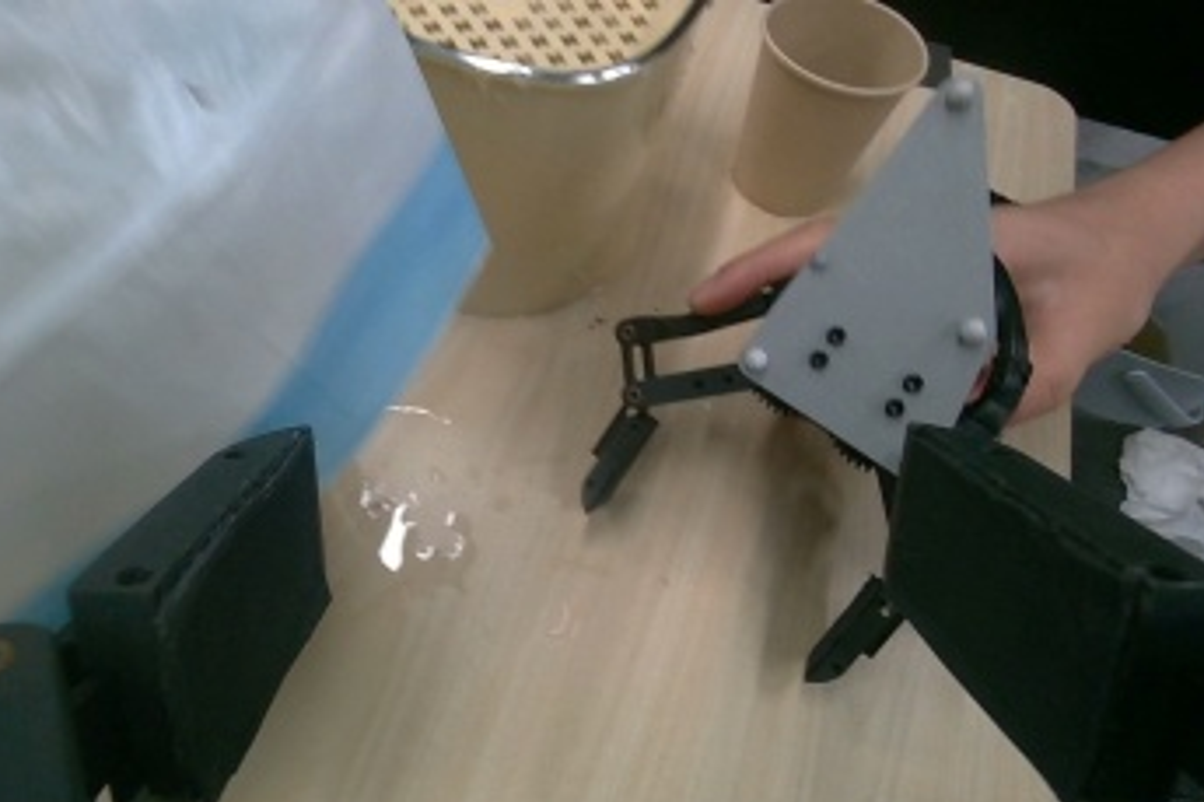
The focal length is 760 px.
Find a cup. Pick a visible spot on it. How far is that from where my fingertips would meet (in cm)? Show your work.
Where the fingertips would meet: at (597, 471), depth ≈ 11.4 cm
Cup: at (845, 57), depth ≈ 36.6 cm
Ahead = object depth - fingertip depth = 36.6 - 11.4 = 25.2 cm
Right of the fingertips ≈ 14.2 cm
Down from the fingertips ≈ -18.4 cm
Straight-line distance = sqrt(ahead^2 + right^2 + down^2) = sqrt(25.2^2 + 14.2^2 + (-18.4)^2) = 34.3 cm
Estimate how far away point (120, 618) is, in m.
0.061
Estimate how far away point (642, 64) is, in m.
0.234
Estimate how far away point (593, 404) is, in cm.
31.7
